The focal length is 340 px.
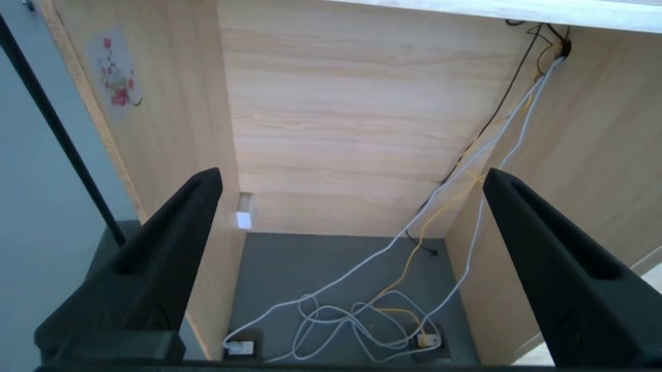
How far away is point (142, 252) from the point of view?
0.09 metres

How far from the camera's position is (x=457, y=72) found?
2.696 ft

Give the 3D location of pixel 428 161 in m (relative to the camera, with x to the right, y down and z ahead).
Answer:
(0.285, -0.101, 1.018)

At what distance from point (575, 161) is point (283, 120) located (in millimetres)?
660

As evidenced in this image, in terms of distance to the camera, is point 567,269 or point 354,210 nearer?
point 567,269

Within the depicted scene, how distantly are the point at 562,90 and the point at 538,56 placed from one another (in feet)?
0.32

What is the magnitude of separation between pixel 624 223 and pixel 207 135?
30.29 inches

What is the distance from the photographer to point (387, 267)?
1.19 meters

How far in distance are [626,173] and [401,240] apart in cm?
71.5

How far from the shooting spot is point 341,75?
2.668 feet

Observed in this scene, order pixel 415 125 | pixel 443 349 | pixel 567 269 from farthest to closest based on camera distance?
1. pixel 443 349
2. pixel 415 125
3. pixel 567 269

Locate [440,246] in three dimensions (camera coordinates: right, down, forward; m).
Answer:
(0.391, 0.179, 1.255)

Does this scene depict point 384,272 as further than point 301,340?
Yes

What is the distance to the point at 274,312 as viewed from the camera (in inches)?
41.73

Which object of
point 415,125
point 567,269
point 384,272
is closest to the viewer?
point 567,269

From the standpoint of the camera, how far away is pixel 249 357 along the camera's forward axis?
0.99 m

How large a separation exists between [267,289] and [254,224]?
0.730ft

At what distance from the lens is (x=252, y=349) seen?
990 mm

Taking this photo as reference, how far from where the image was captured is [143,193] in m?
0.39

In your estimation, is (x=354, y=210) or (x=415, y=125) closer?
(x=415, y=125)

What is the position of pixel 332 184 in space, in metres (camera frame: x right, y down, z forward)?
(0.005, -0.036, 1.068)

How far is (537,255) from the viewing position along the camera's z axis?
0.10 m

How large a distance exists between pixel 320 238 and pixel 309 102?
0.53m
